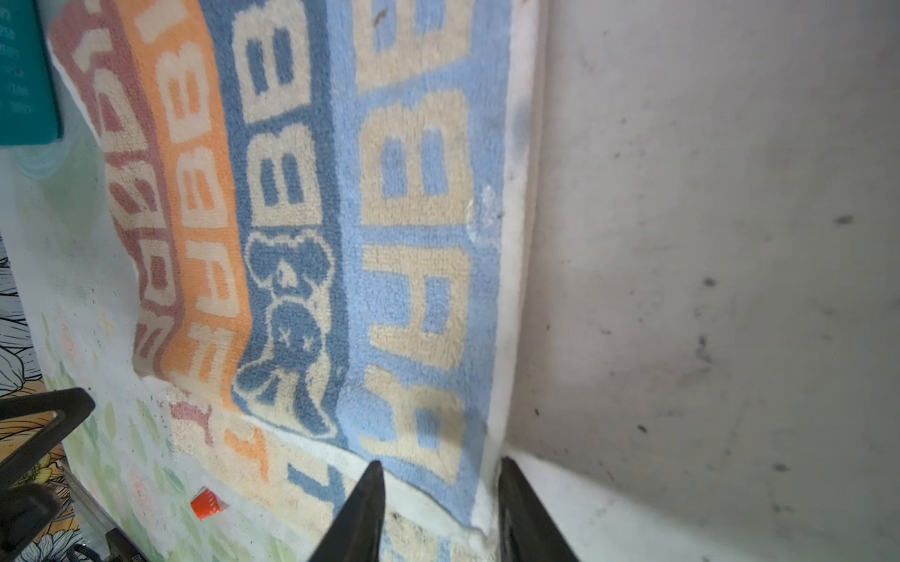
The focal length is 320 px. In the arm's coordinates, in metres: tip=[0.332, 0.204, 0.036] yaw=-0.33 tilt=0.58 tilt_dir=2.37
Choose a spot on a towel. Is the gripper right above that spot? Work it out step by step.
Towel: pixel (317, 139)
Where the gripper would land: (457, 451)
Error right in the image: about -0.051 m
Error up in the image: about 0.094 m
Image right, in the arm's axes = (cos(yaw), sin(yaw)) = (cos(-0.33), sin(-0.33)) = (0.946, -0.324)
Image up, in the arm's axes = (-sin(yaw), cos(yaw)) = (0.324, 0.946)
Move = error right * image right + error up * image up = -0.051 * (0.946, -0.324) + 0.094 * (0.324, 0.946) = (-0.018, 0.105) m
Target = tip + move = (0.332, 0.204) + (-0.018, 0.105) = (0.314, 0.309) m
Distance to move = sqrt((-0.018)^2 + 0.105^2) = 0.107 m
Lined up (within 0.02 m)? 0.107 >= 0.02, so no
